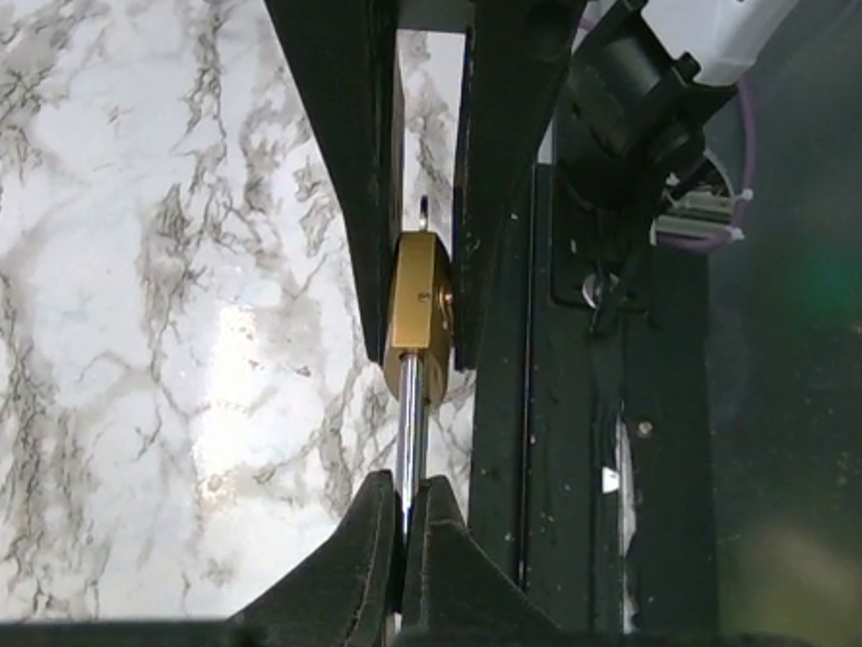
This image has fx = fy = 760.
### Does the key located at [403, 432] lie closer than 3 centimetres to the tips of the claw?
yep

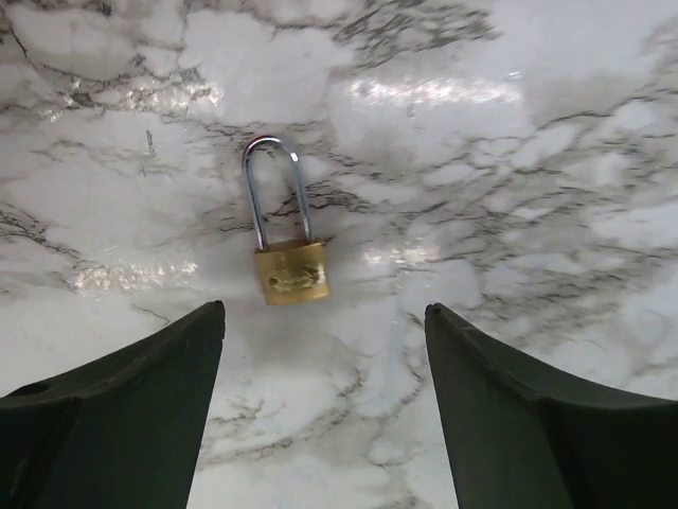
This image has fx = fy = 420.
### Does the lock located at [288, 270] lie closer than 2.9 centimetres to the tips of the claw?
nope

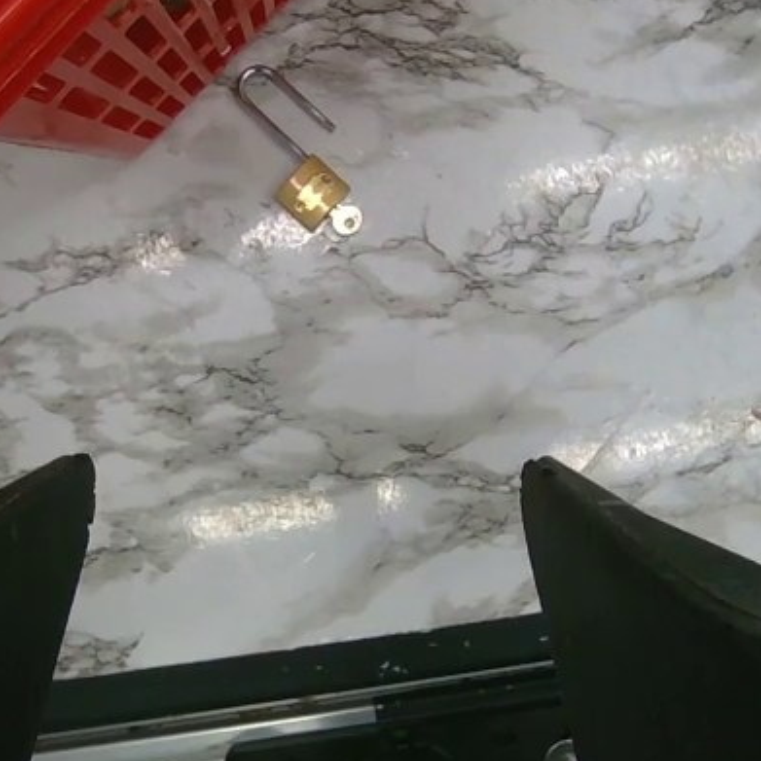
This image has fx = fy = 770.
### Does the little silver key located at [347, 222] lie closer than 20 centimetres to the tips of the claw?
nope

